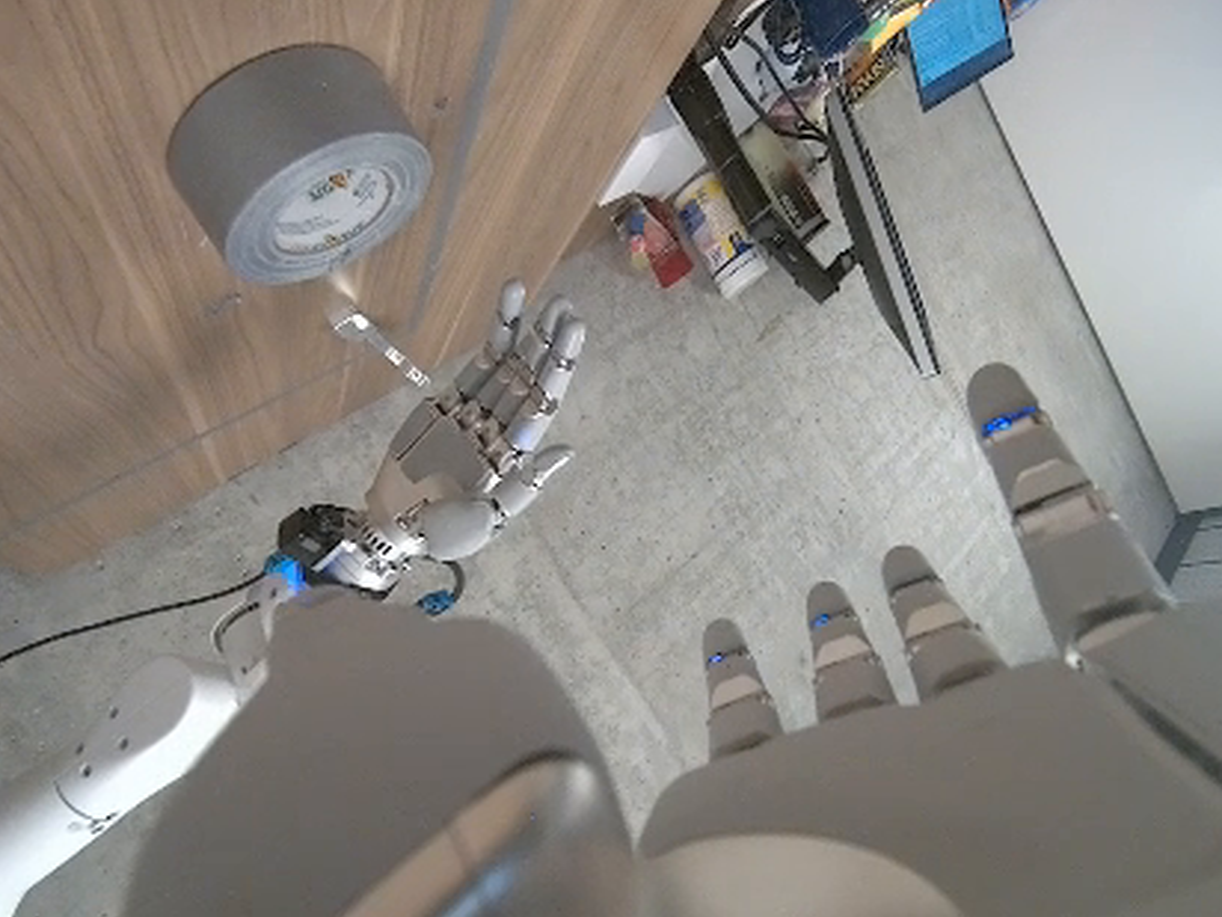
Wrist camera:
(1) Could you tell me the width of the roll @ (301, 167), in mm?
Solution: ~126 mm
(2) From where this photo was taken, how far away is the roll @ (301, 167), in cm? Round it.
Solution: ~35 cm
